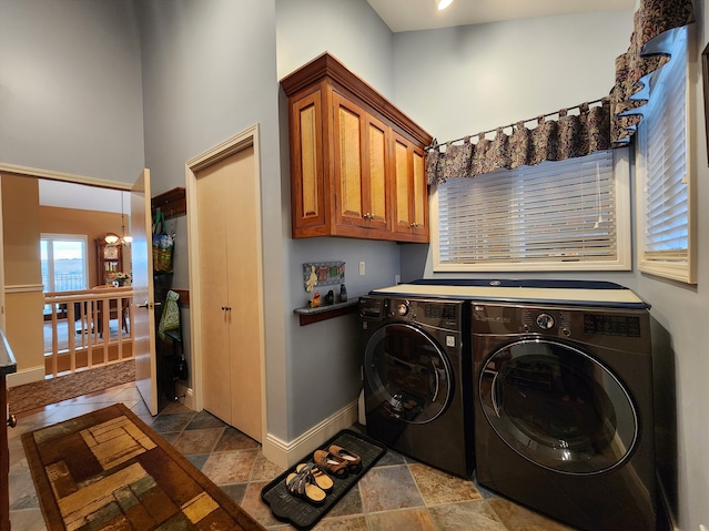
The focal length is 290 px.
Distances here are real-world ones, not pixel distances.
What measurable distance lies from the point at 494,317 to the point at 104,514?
214 cm

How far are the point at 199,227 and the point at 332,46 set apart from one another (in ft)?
5.62

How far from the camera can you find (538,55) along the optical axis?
6.75ft

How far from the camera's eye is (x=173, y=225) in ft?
8.64

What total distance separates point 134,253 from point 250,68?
2104 mm

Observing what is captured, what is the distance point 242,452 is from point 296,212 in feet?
5.21

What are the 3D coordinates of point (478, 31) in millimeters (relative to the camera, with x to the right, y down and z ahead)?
(985, -1856, 2276)

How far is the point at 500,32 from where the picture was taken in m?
2.18

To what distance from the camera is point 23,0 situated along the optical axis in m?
2.39

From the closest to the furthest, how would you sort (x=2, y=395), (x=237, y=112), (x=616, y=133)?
(x=2, y=395) → (x=616, y=133) → (x=237, y=112)

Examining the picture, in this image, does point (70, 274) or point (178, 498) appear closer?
point (178, 498)

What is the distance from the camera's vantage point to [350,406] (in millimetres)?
2099

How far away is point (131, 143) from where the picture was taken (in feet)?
9.56

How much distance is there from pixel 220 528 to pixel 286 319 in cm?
98

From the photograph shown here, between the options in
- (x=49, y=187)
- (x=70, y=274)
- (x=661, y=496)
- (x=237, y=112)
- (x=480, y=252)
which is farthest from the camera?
(x=70, y=274)

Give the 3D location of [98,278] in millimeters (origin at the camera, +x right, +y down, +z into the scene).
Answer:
(-6762, 353, 7561)

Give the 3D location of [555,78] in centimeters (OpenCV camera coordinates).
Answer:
(141, -131, 201)

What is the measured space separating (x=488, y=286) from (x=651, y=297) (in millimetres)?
815

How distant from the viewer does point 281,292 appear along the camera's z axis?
1.66 metres

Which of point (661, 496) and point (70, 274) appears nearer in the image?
point (661, 496)

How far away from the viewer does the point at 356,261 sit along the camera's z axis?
2.17 metres

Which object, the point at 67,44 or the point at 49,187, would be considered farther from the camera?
the point at 49,187

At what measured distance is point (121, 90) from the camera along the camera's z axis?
113 inches
